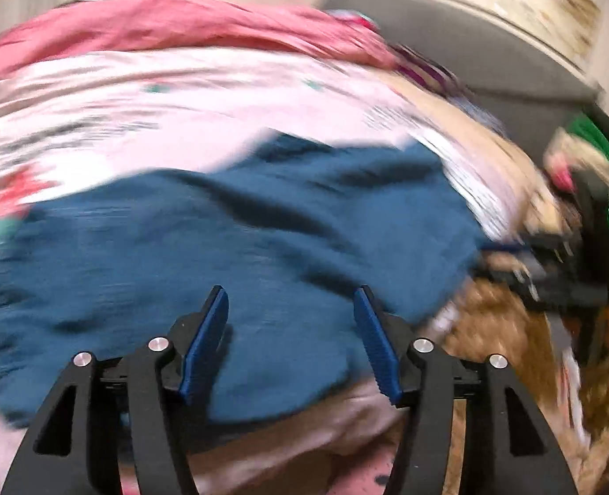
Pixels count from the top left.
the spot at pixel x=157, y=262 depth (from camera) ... 13cm
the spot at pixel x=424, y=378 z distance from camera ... 6cm
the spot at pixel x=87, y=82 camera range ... 27cm
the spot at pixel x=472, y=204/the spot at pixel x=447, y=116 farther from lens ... the spot at pixel x=447, y=116
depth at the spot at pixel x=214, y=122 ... 29cm
